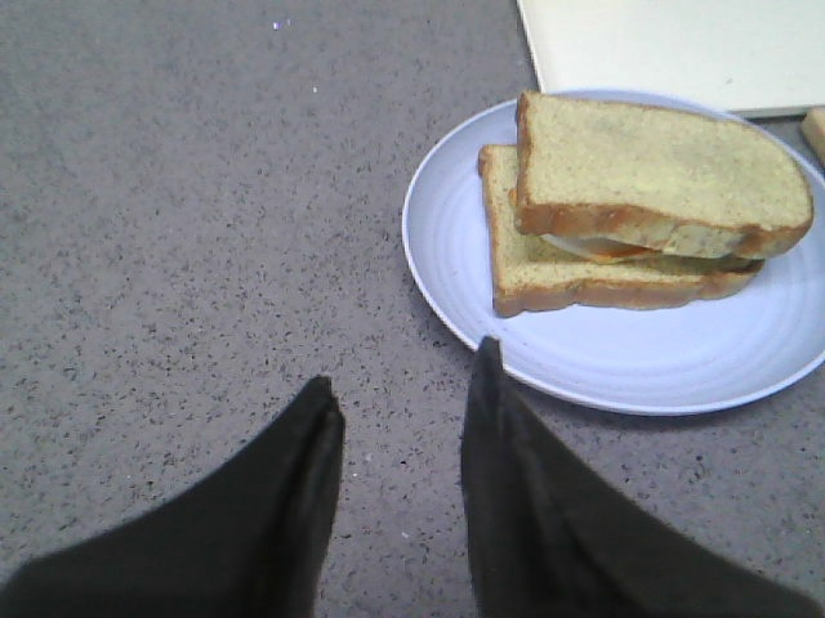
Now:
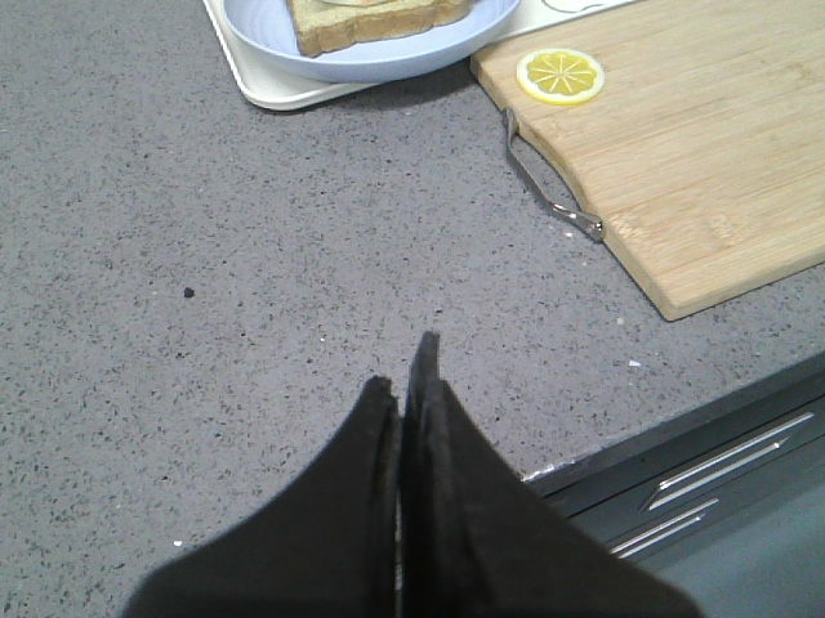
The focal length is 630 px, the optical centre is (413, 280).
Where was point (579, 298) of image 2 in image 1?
out of view
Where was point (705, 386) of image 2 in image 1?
out of view
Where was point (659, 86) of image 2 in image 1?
out of view
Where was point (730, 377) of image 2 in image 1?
out of view
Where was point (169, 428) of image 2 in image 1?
[416, 414]
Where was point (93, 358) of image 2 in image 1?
[357, 321]
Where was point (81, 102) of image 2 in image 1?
[387, 75]
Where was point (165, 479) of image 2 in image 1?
[404, 465]
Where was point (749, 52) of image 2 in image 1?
out of view
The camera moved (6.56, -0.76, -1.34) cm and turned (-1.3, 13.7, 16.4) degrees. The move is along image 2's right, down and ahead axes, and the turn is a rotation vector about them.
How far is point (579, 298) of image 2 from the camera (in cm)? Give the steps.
Match in image 1: out of view, so can't triangulate
Depth ≈ 34.0 cm
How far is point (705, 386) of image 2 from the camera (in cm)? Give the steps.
Match in image 1: out of view, so can't triangulate
Depth ≈ 30.8 cm
